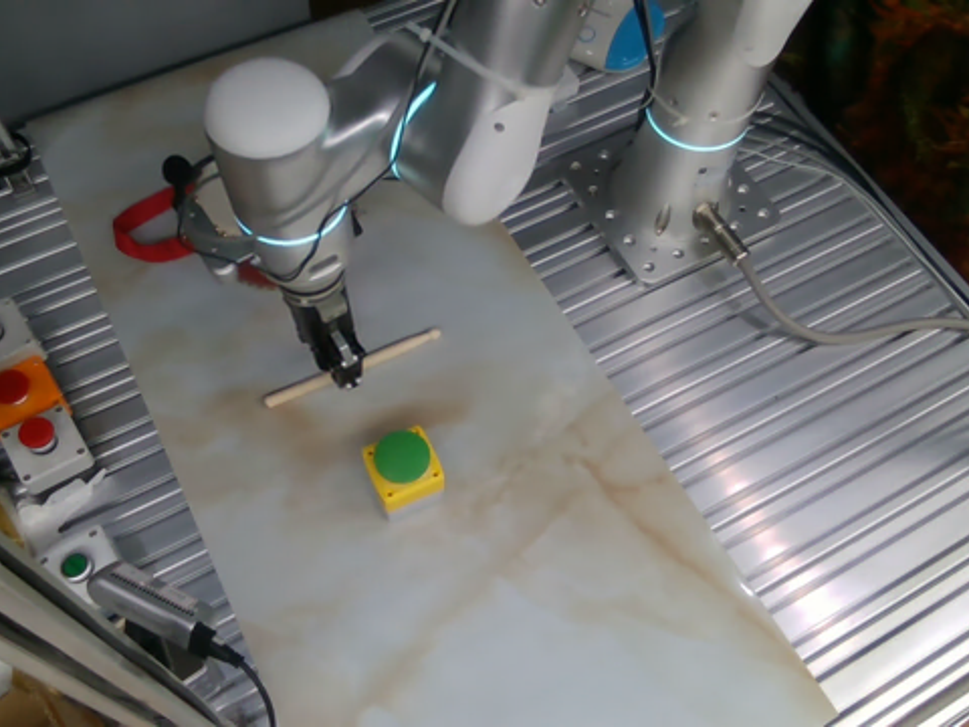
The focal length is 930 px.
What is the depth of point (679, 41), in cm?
99.4
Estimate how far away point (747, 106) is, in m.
1.038
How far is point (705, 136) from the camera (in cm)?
106.2
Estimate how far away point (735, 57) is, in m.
0.956
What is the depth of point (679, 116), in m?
1.049
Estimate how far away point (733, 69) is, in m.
0.972
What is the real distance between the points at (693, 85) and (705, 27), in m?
0.071
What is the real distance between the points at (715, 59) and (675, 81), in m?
0.061
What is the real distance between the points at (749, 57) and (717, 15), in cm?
6.2
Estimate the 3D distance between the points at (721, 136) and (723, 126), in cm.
1.8
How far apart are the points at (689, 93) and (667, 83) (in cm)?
3.1
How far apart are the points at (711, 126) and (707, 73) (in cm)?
7.6
